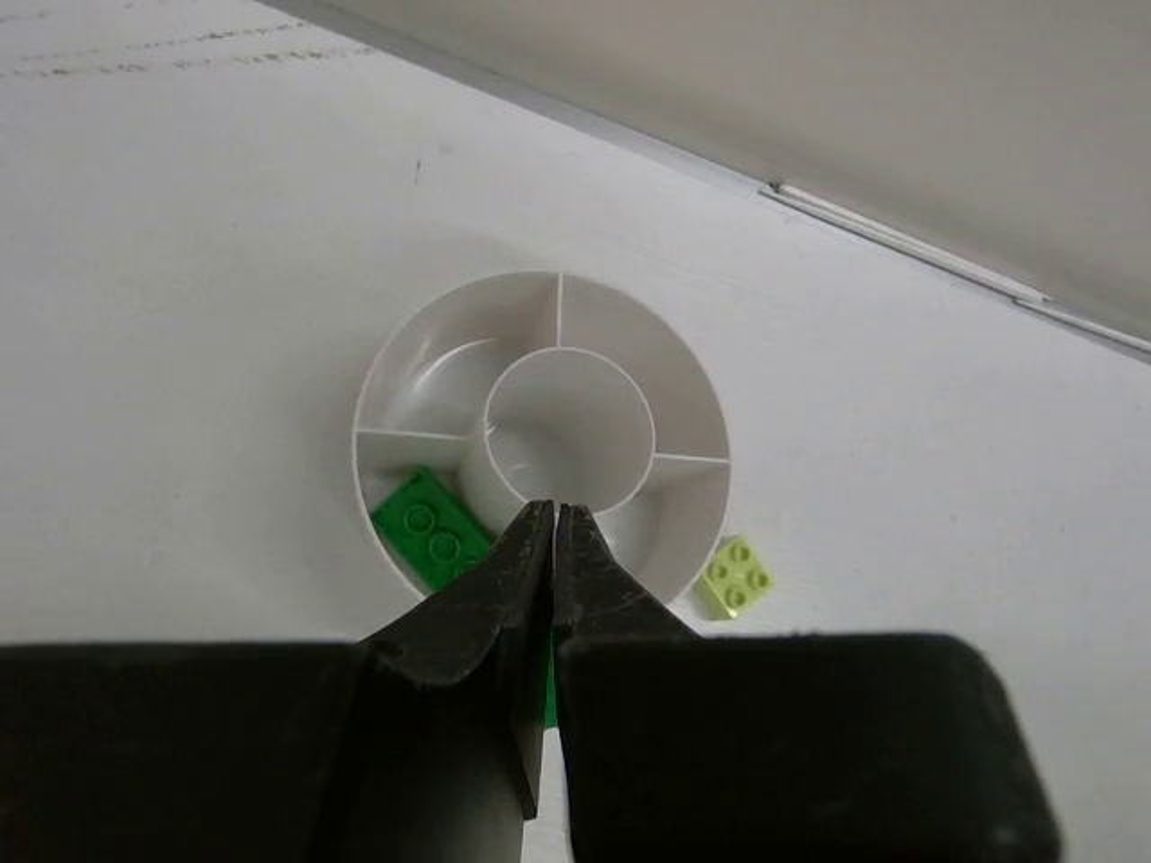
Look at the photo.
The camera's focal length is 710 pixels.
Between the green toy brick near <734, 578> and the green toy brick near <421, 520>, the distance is 16.3cm.
